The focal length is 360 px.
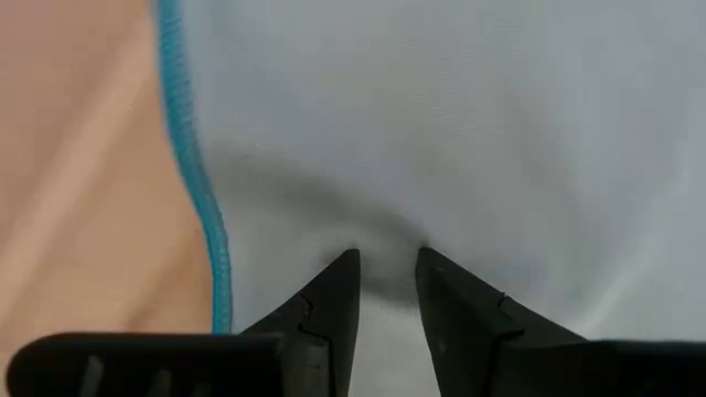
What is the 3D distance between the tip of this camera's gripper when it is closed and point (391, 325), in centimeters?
2.0

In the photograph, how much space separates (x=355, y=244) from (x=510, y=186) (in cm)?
4.9

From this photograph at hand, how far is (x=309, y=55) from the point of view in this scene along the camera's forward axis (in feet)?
0.328

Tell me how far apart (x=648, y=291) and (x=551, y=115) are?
0.065 meters

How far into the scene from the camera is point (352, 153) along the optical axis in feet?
0.333

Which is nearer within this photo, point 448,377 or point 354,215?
point 448,377

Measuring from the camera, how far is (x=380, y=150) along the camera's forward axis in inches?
4.03

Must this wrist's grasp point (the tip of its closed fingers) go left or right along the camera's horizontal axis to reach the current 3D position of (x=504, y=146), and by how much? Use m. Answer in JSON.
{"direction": "right", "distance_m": 0.034}

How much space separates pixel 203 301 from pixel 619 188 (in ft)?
0.431

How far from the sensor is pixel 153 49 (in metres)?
0.098

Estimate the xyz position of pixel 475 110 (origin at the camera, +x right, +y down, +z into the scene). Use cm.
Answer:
(3.5, -2.7, 10.4)

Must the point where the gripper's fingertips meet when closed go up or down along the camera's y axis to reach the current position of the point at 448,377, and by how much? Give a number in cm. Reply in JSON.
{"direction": "down", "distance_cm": 2.0}

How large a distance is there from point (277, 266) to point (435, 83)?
7.1cm

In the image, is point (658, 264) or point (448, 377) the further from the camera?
point (658, 264)

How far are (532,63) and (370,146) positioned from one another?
53mm

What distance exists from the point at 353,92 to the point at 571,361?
0.272 ft

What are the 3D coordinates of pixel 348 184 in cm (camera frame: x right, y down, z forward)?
(-0.2, -0.5, 10.3)

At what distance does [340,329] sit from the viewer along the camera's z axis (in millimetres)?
65

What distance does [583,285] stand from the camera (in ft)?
0.365

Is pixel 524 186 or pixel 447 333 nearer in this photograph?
pixel 447 333

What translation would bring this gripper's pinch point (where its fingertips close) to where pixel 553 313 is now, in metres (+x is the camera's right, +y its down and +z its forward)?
(0.052, 0.016, 0.002)

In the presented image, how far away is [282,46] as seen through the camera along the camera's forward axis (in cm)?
9.9

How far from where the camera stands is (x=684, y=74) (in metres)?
0.105

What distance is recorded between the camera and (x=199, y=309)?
10.8 cm

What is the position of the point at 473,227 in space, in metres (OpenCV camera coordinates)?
(0.035, 0.007, 0.106)
